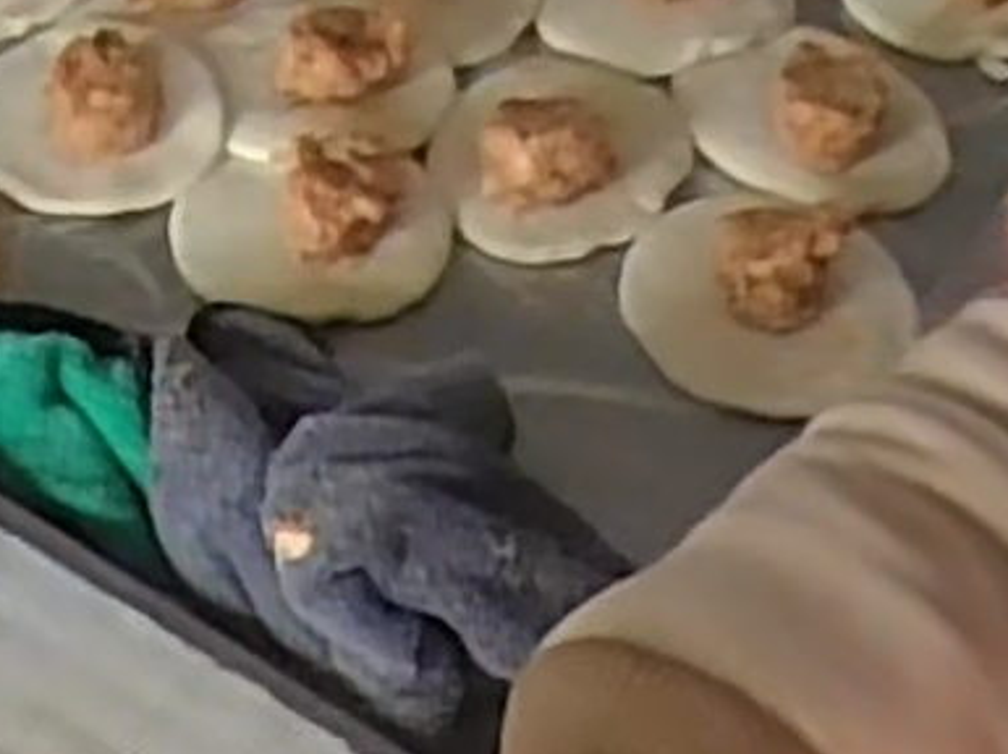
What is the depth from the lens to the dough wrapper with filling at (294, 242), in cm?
63.8
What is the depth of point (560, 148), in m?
0.648
